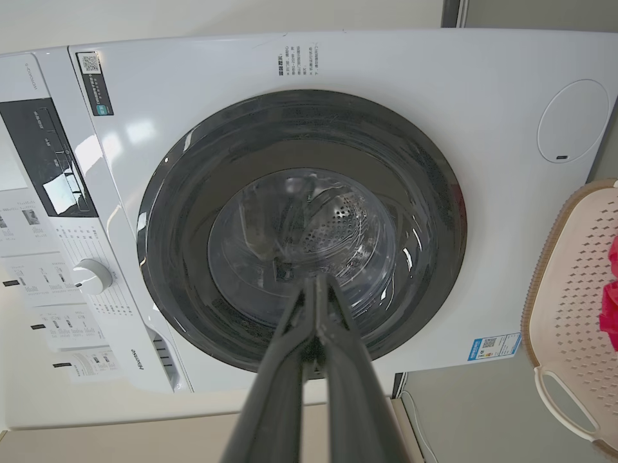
Estimate depth: the basket at pixel x=571, y=289. About 46.8cm
Straight-line distance, the spot at pixel x=271, y=235 to the basket at pixel x=571, y=289? About 48.5cm
What is the depth value of the spot at pixel x=209, y=253? About 52.6cm
I'd like the distance from the camera to the spot at pixel x=96, y=20. About 72.2cm
